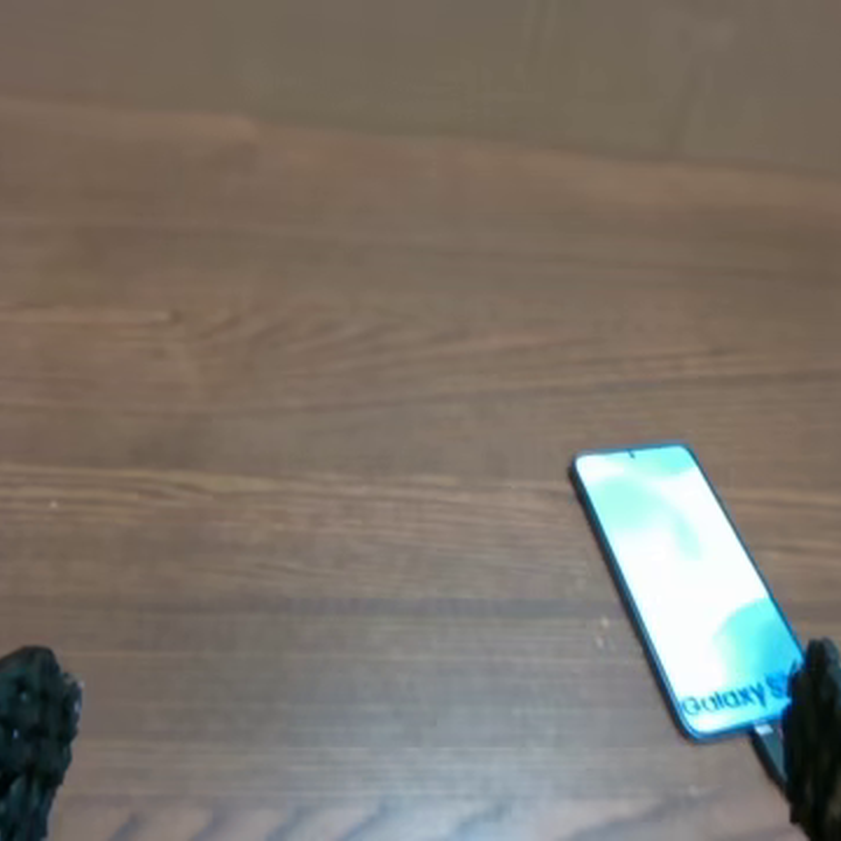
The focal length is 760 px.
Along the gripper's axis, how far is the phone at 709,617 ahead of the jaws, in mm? I'd say 222 millimeters.
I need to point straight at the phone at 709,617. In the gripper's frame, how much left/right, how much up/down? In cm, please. Shift 13.3 centimeters right and 17.9 centimeters down.
